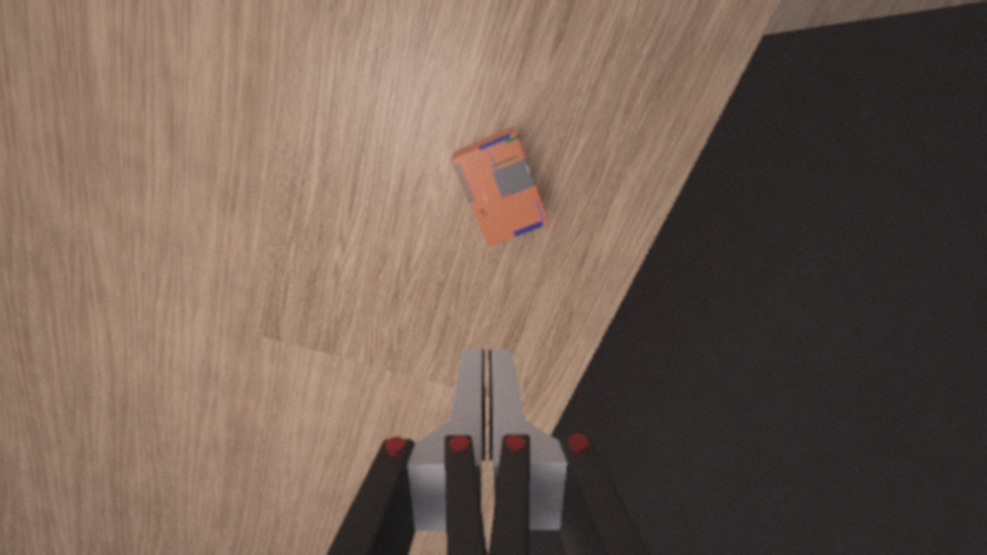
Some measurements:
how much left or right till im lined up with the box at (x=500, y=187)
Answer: Right 1.3 cm.
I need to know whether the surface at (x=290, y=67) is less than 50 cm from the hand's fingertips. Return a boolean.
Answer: True
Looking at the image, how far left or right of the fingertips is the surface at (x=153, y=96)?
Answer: Left 29.5 cm.
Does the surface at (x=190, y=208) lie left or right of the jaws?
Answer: Left.
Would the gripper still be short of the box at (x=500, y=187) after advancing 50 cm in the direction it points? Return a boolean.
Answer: False
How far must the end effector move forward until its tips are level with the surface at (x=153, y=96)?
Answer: Approximately 30.3 cm.
